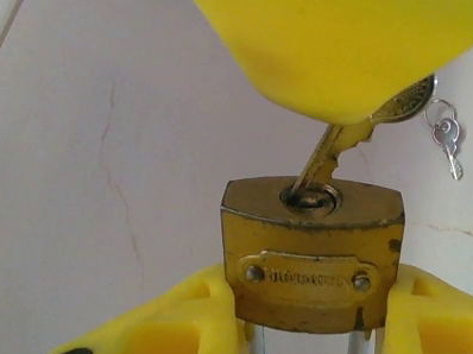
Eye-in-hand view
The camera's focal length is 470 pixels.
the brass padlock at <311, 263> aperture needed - 1.1 in
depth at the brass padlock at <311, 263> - 2.9 in
